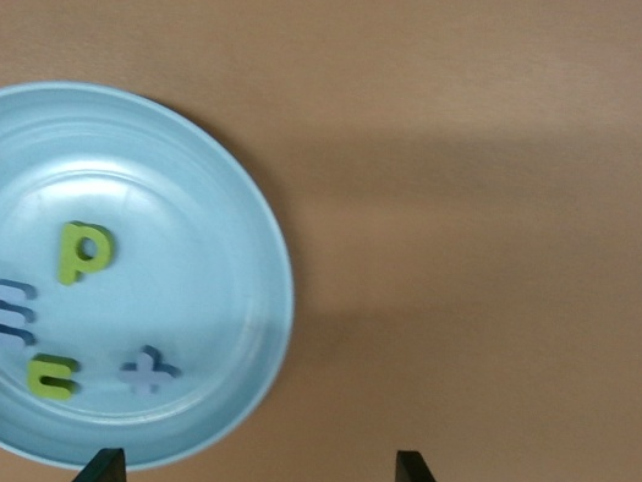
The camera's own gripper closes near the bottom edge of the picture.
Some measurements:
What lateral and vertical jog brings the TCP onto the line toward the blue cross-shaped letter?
0.070 meters to the left and 0.012 meters up in the gripper's own frame.

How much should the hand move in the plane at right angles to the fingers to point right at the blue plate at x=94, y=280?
About 0.093 meters to the left and 0.064 meters up.

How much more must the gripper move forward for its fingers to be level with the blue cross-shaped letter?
0.100 meters.

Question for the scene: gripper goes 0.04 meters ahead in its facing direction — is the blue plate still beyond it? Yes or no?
Yes.

